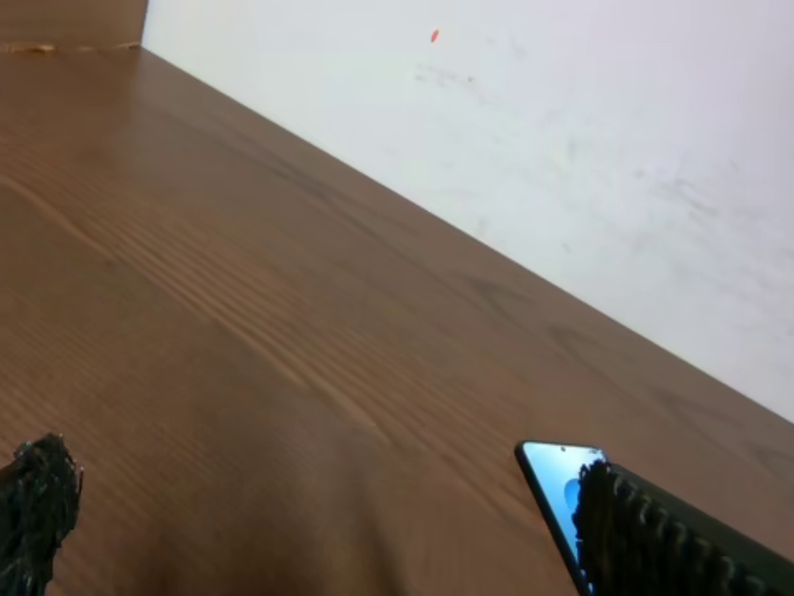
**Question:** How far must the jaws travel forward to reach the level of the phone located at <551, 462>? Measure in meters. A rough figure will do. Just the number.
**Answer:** 0.20

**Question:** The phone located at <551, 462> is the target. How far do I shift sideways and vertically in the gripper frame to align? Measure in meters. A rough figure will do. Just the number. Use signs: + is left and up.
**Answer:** [-0.15, -0.18]

